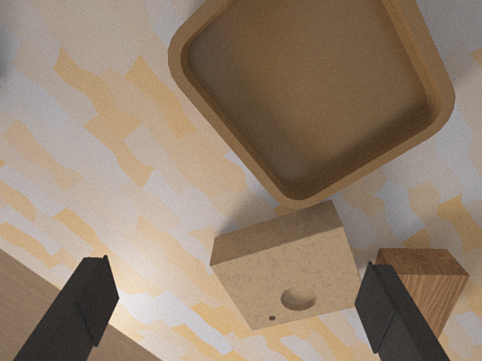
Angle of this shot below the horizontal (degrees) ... 62
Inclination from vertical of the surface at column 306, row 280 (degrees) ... 90
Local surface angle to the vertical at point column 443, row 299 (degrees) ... 90
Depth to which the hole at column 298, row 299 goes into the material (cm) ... 0.4
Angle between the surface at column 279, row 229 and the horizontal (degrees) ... 90
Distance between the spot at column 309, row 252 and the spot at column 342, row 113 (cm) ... 7.0
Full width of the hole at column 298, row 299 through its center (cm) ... 2.1
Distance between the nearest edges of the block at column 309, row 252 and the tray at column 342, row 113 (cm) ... 1.0
